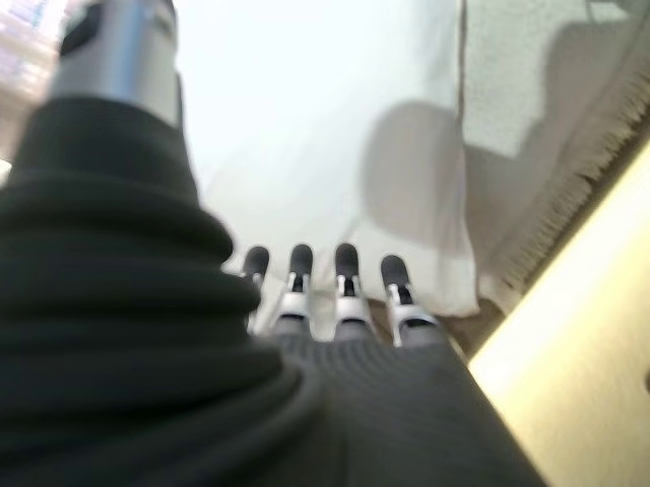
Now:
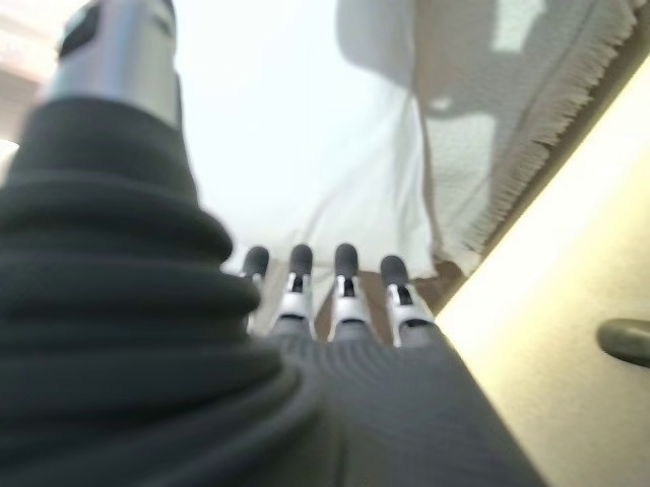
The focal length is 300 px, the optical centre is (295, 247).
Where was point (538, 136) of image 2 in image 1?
[580, 169]
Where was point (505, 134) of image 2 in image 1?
[547, 165]
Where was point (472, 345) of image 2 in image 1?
[507, 396]
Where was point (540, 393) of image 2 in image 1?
[586, 452]
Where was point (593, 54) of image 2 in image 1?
[634, 89]
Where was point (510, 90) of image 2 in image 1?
[551, 122]
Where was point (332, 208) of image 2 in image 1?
[367, 234]
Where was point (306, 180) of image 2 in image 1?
[340, 203]
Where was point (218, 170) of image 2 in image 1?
[245, 193]
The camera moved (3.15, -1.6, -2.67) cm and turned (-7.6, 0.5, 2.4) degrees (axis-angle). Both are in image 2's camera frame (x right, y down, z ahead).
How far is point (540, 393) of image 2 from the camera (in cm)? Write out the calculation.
Match in image 1: (586, 452)
Lens distortion: too large to triangulate
Depth by eye ≈ 49.5 cm
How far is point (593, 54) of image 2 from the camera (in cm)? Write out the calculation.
Match in image 1: (634, 89)
Lens distortion: too large to triangulate
Depth by eye ≈ 31.8 cm
